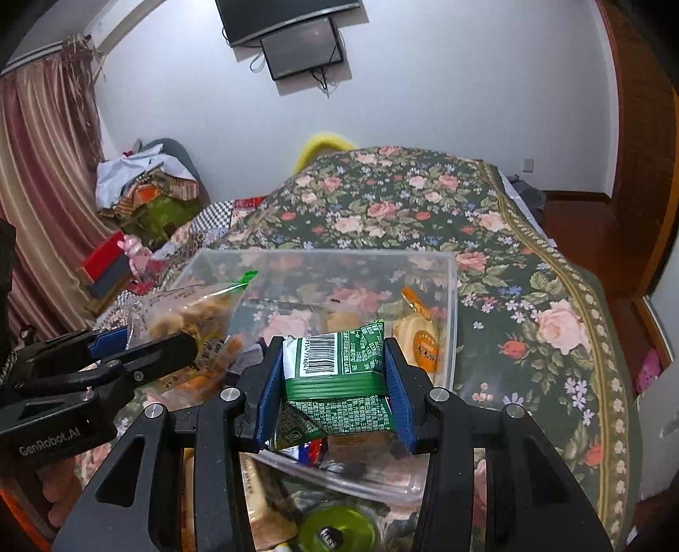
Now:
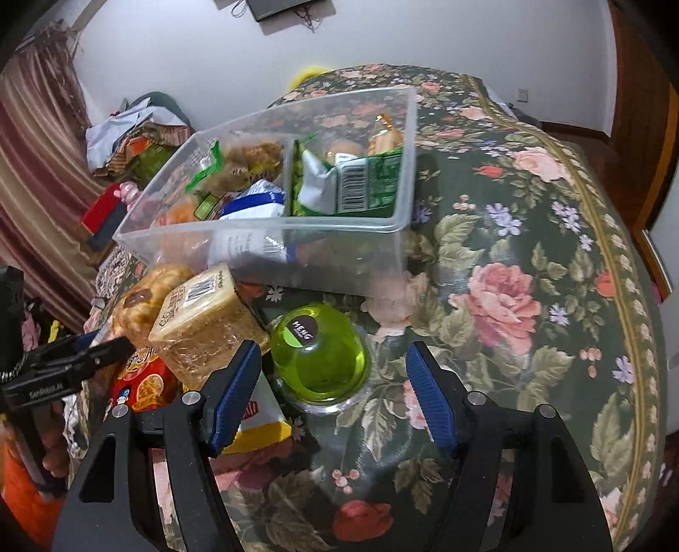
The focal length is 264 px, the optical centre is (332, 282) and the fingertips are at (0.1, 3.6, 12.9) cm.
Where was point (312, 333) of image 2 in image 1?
[337, 540]
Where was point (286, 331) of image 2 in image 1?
[316, 538]
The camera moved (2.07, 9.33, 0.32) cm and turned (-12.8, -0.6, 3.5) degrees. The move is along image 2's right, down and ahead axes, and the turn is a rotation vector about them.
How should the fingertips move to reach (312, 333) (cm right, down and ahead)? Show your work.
Match in image 1: (337, 540)
Lens distortion: too large to triangulate
Depth: about 11.4 cm
Right of the camera = (x - centre x) * depth / focal length = (312 - 332) * 11.4 / 264 = -0.9 cm
Down from the camera = (y - centre y) * depth / focal length = (333 - 282) * 11.4 / 264 = 2.2 cm
Offset = (right, down, depth) - fingertips = (-0.9, 2.2, 11.4) - (0.1, 3.6, 12.9) = (-1.0, -1.4, -1.5) cm
Would the fingertips close on that exact spot? maybe
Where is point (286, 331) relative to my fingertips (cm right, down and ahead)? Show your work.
Match in image 1: (316, 538)
Lens distortion: too large to triangulate
Depth: about 11.7 cm
Right of the camera = (x - centre x) * depth / focal length = (286 - 332) * 11.7 / 264 = -2.0 cm
Down from the camera = (y - centre y) * depth / focal length = (331 - 282) * 11.7 / 264 = 2.2 cm
Offset = (right, down, depth) - fingertips = (-2.0, 2.2, 11.7) - (0.1, 3.6, 12.9) = (-2.1, -1.4, -1.2) cm
Would the fingertips close on that exact spot? maybe
